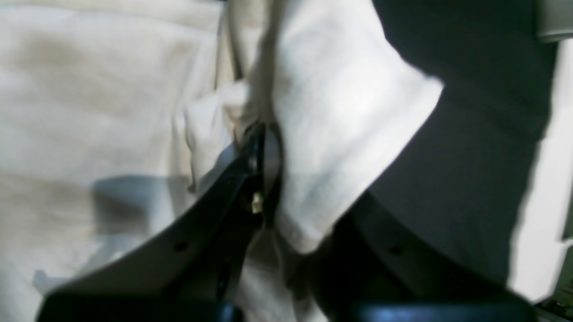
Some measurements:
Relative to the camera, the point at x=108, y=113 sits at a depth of 13.8 cm.
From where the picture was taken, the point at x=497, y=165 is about 33.2 cm away.
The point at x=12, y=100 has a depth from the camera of 12.0 cm.
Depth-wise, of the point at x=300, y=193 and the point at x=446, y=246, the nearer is the point at x=300, y=193.
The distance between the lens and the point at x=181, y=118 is 14.9 cm.
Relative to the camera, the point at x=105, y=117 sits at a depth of 13.8 cm.
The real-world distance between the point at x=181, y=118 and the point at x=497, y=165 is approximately 39.8 cm.
